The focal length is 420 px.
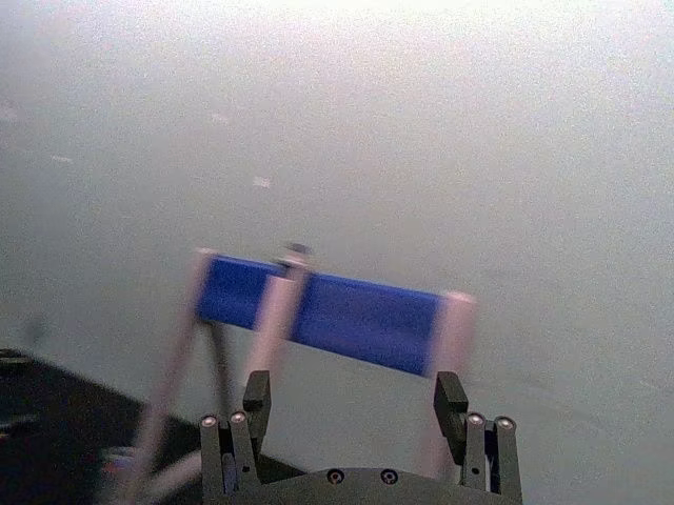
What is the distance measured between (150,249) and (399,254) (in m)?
0.398

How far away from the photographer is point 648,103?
0.369 m

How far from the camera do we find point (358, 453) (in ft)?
1.627

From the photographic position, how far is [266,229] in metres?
0.547

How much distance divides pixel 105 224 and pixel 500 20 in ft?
2.090

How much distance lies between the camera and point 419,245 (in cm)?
46.0

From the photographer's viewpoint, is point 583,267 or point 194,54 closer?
point 583,267

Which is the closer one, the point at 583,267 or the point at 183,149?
the point at 583,267

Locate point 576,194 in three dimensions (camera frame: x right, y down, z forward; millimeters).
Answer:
(232, -56, 394)

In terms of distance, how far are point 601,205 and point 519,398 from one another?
0.205m

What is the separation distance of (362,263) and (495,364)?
0.590ft

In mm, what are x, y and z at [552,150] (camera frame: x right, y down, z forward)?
(213, -100, 402)

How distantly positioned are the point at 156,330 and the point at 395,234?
40.9 centimetres

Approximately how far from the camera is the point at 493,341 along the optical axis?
1.406 feet

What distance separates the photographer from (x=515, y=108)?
41.5 centimetres

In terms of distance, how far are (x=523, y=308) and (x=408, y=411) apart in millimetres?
173

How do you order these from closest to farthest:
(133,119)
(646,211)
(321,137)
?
1. (646,211)
2. (321,137)
3. (133,119)

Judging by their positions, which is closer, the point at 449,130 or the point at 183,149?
the point at 449,130

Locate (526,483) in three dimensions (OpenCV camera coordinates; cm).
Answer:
(19.4, 23.5, 41.7)

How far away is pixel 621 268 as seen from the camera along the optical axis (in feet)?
1.249

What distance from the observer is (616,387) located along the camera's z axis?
0.384 metres

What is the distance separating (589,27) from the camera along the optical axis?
0.387 metres

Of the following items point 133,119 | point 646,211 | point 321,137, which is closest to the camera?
point 646,211
